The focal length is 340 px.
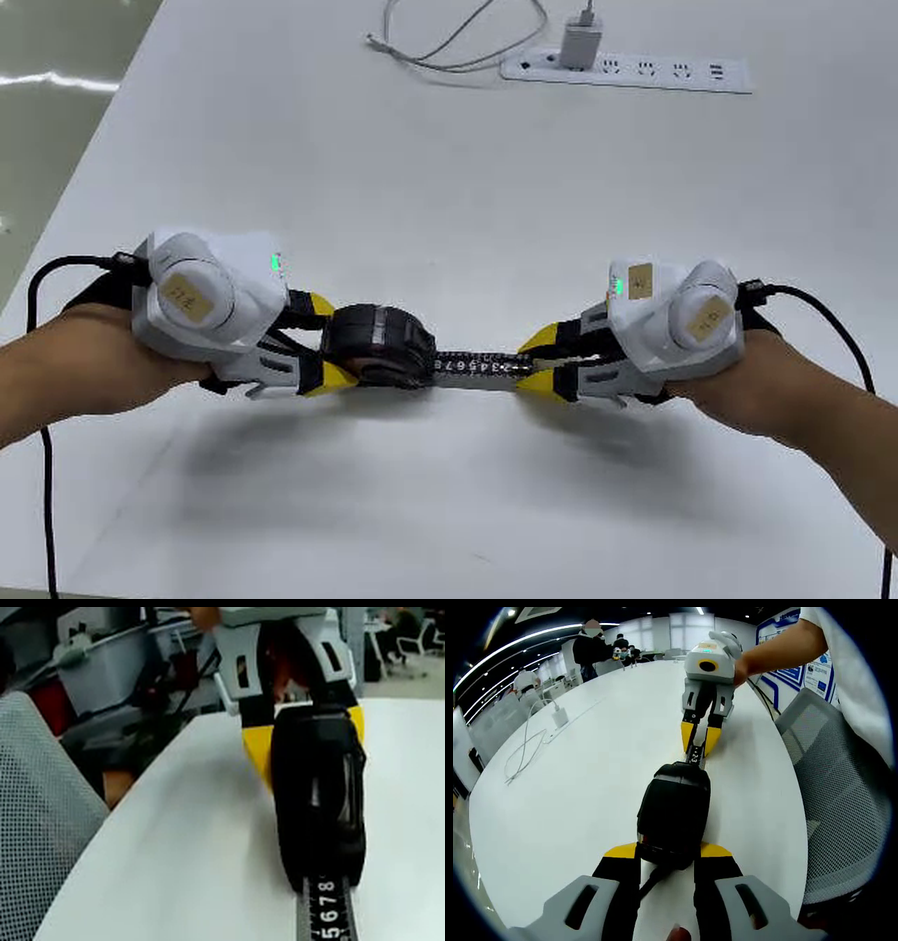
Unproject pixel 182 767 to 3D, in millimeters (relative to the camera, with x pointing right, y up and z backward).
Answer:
(-41, 7, -352)

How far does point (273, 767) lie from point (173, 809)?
0.13 metres

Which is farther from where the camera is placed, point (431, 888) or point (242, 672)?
point (242, 672)

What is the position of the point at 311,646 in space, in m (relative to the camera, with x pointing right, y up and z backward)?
(0.057, 0.093, -0.230)

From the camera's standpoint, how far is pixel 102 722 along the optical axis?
128.7cm

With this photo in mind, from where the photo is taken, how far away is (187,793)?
29.6cm

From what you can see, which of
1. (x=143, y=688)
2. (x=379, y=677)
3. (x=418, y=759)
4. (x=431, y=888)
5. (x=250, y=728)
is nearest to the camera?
(x=431, y=888)

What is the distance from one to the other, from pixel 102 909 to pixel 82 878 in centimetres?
4.3

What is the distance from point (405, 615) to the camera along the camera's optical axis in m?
3.37

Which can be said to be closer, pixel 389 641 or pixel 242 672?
pixel 242 672

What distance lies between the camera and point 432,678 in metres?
2.99

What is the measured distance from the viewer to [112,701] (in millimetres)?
1301

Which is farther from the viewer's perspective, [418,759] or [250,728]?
[418,759]

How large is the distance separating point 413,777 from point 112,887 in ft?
0.80

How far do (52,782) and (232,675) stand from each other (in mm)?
190

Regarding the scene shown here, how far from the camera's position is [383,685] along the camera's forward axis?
9.576ft

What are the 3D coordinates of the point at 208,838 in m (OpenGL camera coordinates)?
(-0.010, -0.043, -0.231)

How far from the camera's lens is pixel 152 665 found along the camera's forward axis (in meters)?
1.34

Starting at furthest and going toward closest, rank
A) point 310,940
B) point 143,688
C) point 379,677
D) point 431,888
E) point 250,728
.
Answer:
point 379,677 → point 143,688 → point 250,728 → point 431,888 → point 310,940

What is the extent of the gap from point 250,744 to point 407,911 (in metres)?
0.14

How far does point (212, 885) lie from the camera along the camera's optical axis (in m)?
0.19

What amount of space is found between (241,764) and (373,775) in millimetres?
124

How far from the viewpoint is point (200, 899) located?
7.09 inches
